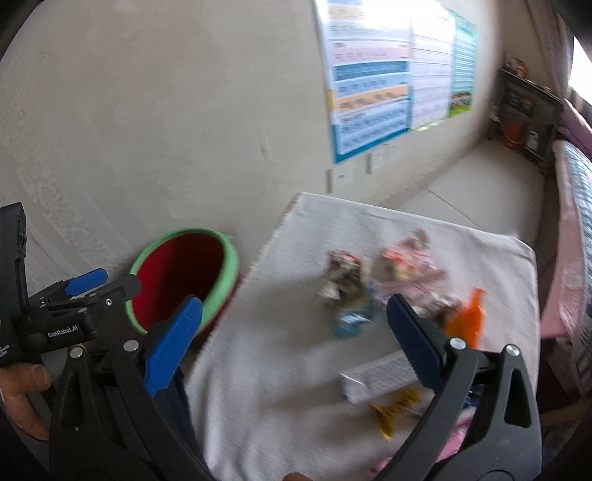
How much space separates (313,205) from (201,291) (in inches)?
13.73

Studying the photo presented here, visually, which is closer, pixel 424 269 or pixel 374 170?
pixel 424 269

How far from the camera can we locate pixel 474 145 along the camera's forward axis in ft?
4.239

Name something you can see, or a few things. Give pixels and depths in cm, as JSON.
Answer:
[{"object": "red bin", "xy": [173, 273], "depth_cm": 47.2}, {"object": "wrappers", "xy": [384, 285], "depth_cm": 27.5}, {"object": "white cloth", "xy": [281, 362], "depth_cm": 27.0}]

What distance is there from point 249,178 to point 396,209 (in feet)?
2.539

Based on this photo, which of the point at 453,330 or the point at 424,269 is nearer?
the point at 453,330

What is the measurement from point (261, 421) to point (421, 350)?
0.856ft

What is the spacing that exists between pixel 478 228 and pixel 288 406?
1149mm

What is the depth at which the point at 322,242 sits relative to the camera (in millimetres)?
393

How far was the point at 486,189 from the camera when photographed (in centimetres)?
101.7

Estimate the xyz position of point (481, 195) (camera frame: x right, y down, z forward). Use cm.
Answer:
(110.8, -21.7, 99.3)

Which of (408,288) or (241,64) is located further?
(241,64)

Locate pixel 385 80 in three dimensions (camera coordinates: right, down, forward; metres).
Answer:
(0.277, -0.461, 0.537)

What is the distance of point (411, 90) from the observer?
0.614 meters

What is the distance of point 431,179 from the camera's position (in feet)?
3.584

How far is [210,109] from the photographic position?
1.217ft

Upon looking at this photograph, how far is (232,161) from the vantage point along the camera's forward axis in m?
0.468

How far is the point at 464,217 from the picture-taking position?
36.34 inches
